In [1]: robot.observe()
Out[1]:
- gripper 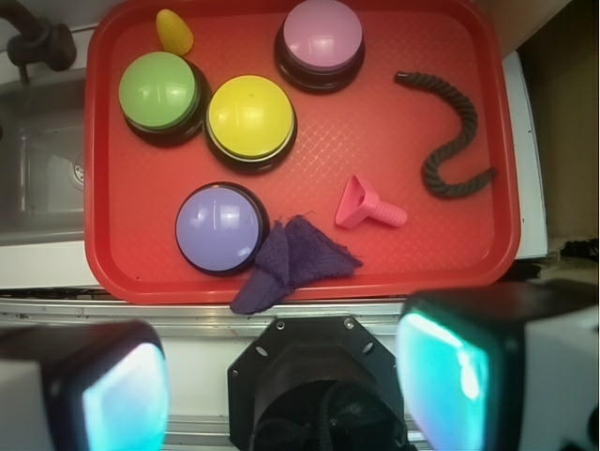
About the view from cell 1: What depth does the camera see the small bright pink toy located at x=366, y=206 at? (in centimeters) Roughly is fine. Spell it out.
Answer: twenty-five centimetres
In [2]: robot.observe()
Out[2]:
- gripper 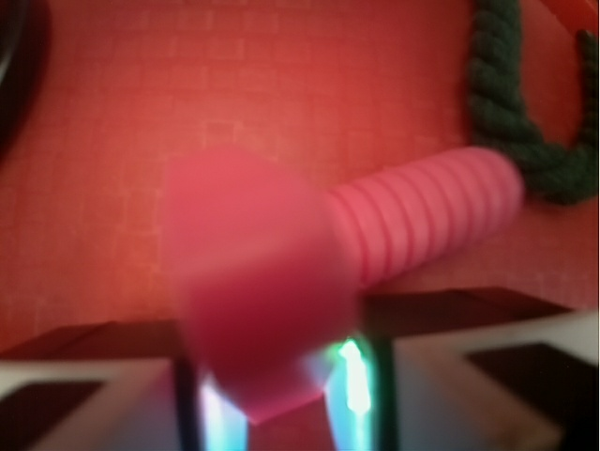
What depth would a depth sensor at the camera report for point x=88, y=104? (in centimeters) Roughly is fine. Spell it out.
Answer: six centimetres
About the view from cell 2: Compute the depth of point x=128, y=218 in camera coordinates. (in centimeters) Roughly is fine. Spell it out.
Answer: six centimetres
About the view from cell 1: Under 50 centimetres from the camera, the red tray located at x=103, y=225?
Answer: yes
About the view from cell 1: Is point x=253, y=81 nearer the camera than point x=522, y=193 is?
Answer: yes
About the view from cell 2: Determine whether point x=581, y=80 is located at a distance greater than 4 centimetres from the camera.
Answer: yes
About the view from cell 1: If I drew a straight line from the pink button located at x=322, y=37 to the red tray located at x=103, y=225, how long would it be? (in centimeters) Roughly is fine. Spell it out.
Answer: twenty-seven centimetres
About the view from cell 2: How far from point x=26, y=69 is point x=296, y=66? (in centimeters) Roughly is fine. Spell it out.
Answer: six centimetres
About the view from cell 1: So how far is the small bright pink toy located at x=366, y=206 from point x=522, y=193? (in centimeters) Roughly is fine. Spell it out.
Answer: eighteen centimetres
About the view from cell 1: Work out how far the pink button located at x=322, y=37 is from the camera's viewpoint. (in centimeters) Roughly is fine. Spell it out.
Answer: twenty-seven centimetres
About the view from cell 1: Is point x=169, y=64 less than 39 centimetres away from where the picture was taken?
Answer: yes
